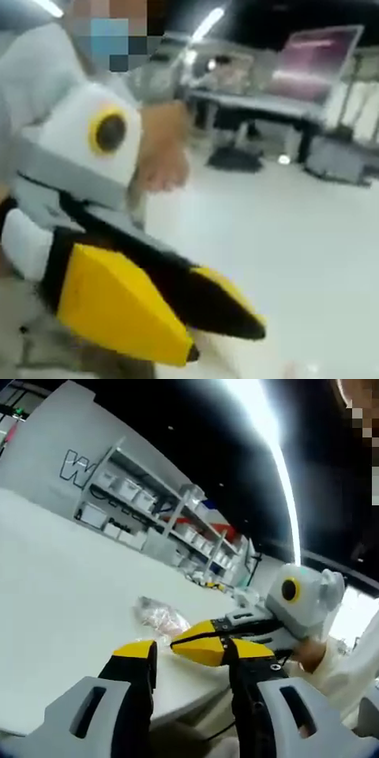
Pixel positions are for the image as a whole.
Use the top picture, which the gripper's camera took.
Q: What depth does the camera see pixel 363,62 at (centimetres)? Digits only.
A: 413.7
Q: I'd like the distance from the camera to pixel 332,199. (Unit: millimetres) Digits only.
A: 455
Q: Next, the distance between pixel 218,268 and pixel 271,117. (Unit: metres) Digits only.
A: 0.517
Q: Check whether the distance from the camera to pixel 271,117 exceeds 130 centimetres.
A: no
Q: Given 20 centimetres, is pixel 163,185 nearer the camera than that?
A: no
